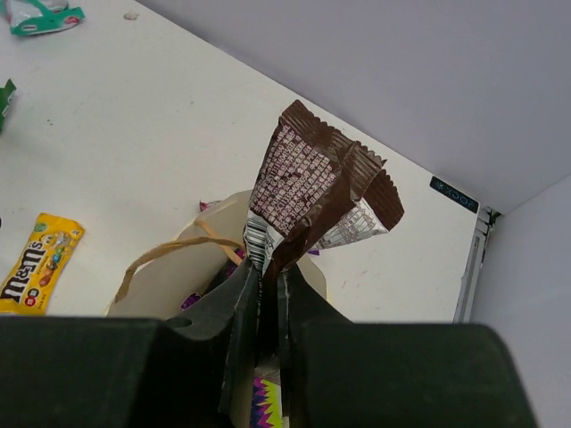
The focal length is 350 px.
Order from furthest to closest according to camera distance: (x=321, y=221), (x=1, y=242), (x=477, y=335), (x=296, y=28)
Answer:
(x=296, y=28) → (x=1, y=242) → (x=321, y=221) → (x=477, y=335)

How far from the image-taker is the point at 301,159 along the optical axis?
4.83 inches

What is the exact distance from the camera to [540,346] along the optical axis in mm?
456

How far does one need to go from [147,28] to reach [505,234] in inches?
33.09

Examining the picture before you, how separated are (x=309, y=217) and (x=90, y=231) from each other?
47.7 centimetres

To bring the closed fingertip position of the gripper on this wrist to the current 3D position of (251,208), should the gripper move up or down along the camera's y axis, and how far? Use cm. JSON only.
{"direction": "up", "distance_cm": 2.1}

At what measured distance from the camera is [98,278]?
1.547 feet

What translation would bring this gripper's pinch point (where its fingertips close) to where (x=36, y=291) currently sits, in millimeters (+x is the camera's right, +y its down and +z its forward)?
(-305, 73, 281)

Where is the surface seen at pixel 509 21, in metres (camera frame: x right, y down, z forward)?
(0.320, -0.282, 0.493)

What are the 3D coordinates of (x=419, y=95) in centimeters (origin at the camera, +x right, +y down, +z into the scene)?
(24.2, -22.3, 62.8)

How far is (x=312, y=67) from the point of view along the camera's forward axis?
689 millimetres

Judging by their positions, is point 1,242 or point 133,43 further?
point 133,43

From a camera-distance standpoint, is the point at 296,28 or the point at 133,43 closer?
the point at 296,28

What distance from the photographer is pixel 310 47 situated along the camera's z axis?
2.170 feet

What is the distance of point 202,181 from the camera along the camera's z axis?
0.58m

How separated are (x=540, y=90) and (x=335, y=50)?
0.34 meters

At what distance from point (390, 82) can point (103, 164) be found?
0.52 metres

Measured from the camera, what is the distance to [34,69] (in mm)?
610

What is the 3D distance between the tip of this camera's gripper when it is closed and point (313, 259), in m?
0.42

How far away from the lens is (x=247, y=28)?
69.6 cm

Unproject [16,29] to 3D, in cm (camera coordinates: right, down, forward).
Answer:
(-47.7, -33.6, 61.4)

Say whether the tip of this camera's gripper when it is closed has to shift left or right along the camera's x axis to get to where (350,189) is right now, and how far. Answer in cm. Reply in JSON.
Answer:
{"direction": "right", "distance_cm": 2.9}

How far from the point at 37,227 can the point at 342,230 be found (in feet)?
1.63

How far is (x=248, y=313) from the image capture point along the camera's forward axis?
9.4cm

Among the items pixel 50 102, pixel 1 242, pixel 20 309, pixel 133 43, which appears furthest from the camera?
pixel 133 43

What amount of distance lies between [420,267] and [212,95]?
0.50 metres

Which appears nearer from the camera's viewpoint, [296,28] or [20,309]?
[20,309]
